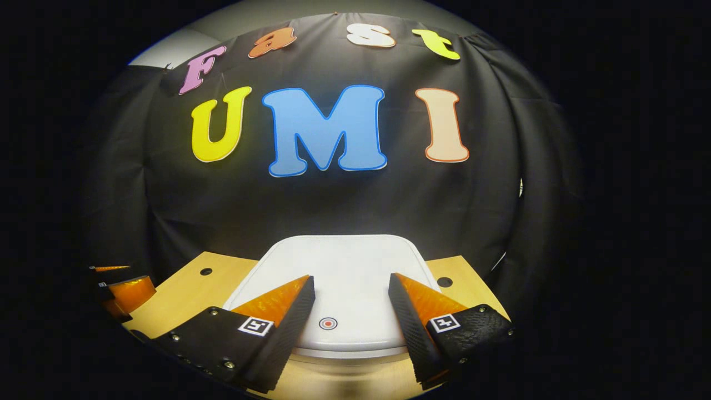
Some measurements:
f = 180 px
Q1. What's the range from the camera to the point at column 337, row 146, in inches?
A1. around 17.3 in

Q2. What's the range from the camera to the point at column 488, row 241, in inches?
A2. around 21.2 in

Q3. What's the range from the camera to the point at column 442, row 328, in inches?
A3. around 2.3 in

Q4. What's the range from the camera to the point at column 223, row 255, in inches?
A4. around 25.1 in

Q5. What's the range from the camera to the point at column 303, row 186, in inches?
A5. around 18.5 in

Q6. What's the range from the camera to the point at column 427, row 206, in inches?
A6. around 20.2 in

